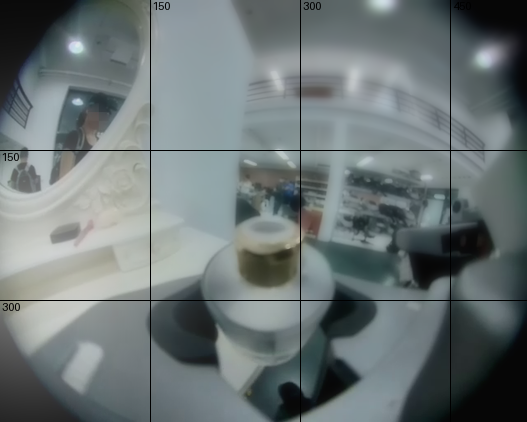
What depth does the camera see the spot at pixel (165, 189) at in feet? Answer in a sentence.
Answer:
In camera coordinates, the spot at pixel (165, 189) has a depth of 1.2 feet.
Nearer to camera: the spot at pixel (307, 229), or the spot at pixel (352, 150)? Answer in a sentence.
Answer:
Of the spot at pixel (307, 229) and the spot at pixel (352, 150), the camera is closer to the spot at pixel (307, 229).
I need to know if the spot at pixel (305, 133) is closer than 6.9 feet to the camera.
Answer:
no
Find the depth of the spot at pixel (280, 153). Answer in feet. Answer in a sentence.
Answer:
The z-distance from the camera to the spot at pixel (280, 153) is 12.4 feet.
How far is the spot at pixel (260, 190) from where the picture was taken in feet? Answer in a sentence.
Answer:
The camera is separated from the spot at pixel (260, 190) by 14.2 feet.
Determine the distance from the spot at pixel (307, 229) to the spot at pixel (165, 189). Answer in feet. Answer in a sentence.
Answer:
The spot at pixel (307, 229) and the spot at pixel (165, 189) are 8.5 feet apart.
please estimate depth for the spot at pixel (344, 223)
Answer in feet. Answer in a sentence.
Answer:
The spot at pixel (344, 223) lies at roughly 7.2 feet from the camera.
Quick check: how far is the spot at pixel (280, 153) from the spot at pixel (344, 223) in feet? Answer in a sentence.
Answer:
The distance from the spot at pixel (280, 153) to the spot at pixel (344, 223) is 9.4 feet.
